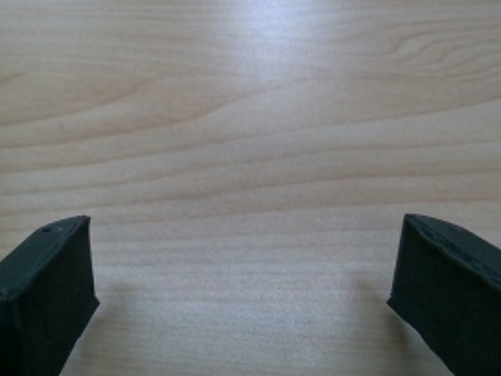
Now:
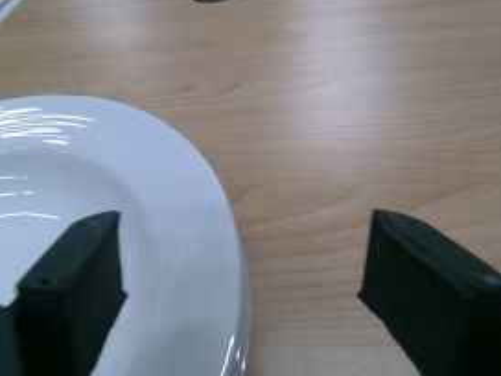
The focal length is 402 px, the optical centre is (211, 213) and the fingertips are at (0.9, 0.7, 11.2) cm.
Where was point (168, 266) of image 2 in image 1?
out of view
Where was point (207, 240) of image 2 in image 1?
out of view
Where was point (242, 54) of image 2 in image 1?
out of view
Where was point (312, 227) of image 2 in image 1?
[75, 131]
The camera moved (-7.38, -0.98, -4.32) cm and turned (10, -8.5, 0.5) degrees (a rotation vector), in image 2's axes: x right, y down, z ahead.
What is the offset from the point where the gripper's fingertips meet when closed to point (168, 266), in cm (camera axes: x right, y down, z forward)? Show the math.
In image 1: out of view, so can't triangulate
Depth ≈ 12.9 cm
Right of the camera = (x - centre x) · depth / focal length = (168 - 211) · 12.9 / 402 = -1.4 cm
Down from the camera = (y - centre y) · depth / focal length = (266 - 213) · 12.9 / 402 = 1.7 cm
Offset = (right, down, depth) - fingertips = (-1.4, 1.7, 12.9) - (0.9, 0.7, 11.2) = (-2.3, 1.0, 1.7) cm
If I closed now, would that point be between the fingertips? maybe
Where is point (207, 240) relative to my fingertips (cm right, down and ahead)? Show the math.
In image 1: out of view, so can't triangulate
Depth ≈ 13.0 cm
Right of the camera = (x - centre x) · depth / focal length = (207 - 211) · 13.0 / 402 = -0.1 cm
Down from the camera = (y - centre y) · depth / focal length = (240 - 213) · 13.0 / 402 = 0.9 cm
Offset = (right, down, depth) - fingertips = (-0.1, 0.9, 13.0) - (0.9, 0.7, 11.2) = (-1.0, 0.2, 1.8) cm
If I closed now, would that point be between the fingertips? no
